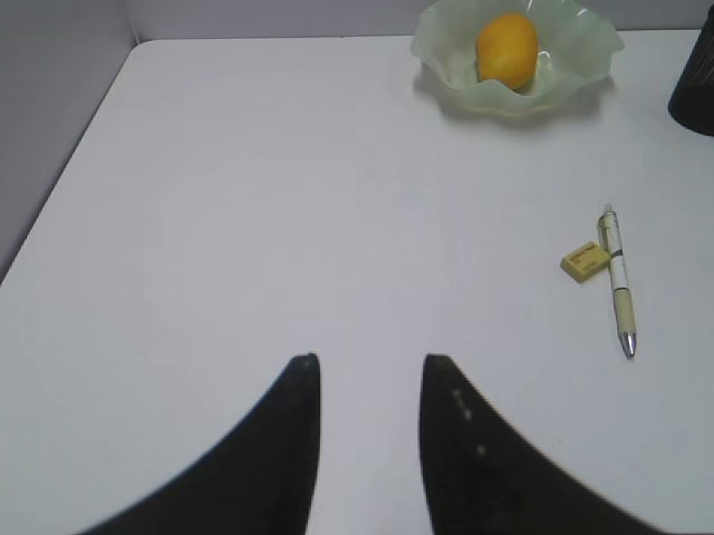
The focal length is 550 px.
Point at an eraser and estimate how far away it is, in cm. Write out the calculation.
Position in the image: (584, 262)
Edges: (568, 273), (603, 249)
Span in the image = sqrt((603 - 568)^2 + (273 - 249)^2) = 42 px
Real span ≈ 3.4 cm
Depth = focal length * real span / span in the image = 550 * 3.4 / 42 = 44.5 cm
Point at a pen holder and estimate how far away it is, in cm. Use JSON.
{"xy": [690, 106], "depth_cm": 53.4}
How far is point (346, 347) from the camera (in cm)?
39.5
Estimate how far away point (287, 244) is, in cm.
46.3
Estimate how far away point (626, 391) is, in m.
0.37
